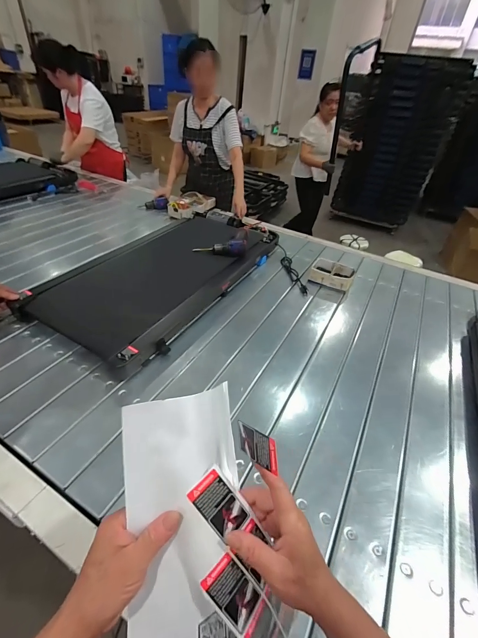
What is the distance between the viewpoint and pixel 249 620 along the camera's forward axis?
0.937 ft

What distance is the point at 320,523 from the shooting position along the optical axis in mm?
599

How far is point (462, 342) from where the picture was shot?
108.7cm

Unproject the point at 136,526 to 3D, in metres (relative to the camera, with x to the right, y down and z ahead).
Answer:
(-0.094, 0.189, 0.274)

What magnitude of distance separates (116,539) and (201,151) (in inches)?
79.54

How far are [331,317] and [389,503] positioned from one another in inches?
27.42

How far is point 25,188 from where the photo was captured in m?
1.917

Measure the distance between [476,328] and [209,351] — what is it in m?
0.988

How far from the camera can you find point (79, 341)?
0.949 metres

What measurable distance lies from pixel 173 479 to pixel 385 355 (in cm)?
90.8

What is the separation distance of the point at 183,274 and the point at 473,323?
1.153m

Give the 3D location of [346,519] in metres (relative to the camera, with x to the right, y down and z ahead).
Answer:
(0.218, 0.404, 0.605)

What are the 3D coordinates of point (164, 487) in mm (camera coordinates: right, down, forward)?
(-70, 159, 283)

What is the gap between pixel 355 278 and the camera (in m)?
1.389

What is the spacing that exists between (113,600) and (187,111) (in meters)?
2.158

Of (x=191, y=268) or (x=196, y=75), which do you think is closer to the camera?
(x=191, y=268)

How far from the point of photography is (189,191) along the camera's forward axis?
203.8cm

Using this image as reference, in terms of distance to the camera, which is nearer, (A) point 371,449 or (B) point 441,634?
(B) point 441,634

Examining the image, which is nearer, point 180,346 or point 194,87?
point 180,346

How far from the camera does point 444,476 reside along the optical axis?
0.691 meters

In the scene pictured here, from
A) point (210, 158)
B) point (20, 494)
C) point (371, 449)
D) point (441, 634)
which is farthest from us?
point (210, 158)

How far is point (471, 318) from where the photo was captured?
46.27 inches

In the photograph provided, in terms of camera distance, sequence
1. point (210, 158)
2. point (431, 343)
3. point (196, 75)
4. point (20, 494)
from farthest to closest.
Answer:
point (210, 158)
point (196, 75)
point (431, 343)
point (20, 494)
